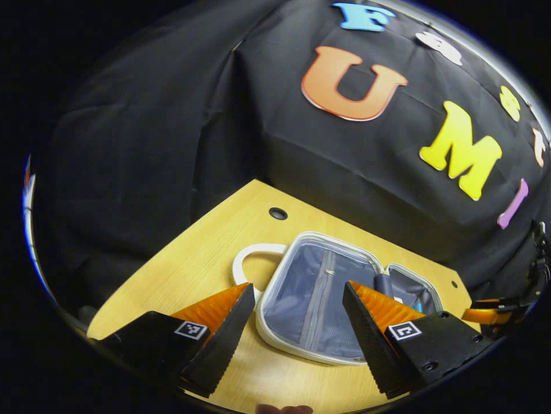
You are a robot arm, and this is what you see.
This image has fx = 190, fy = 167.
Operator: Camera distance of the open suitcase at pixel column 316, row 299? Answer in a sentence.
Robot: Its depth is about 24.0 cm.
Operator: What's the camera-distance offset of the spot at column 364, row 151 beyond the desk at pixel column 207, row 253? Answer in a sentence.
Robot: My estimate is 18.3 cm.
Operator: Is the spot at column 291, row 195 farther from the camera than the white handle at pixel column 238, row 268, or is it the other way around? Tell me briefly.
Robot: The spot at column 291, row 195, I'd say.
Operator: Give me the depth of the spot at column 435, row 222. Answer in a sentence.
Robot: It's roughly 48.6 cm from the lens.
Operator: Which is nearer in depth, the spot at column 268, row 241 or the spot at column 341, row 342? Tell me briefly.
Robot: Closer: the spot at column 341, row 342
Operator: Tell me the distance from the camera to the spot at column 155, row 284. Tell me briefly.
Robot: Close to 20.7 cm.
Operator: How far does the desk at pixel column 207, row 253 sit from the spot at column 240, row 112? Tell me briefly.
Robot: roughly 49.5 cm
Operator: Give me the depth of the spot at column 240, row 112. Answer in a sentence.
Robot: The camera is 52.8 cm from the spot at column 240, row 112.
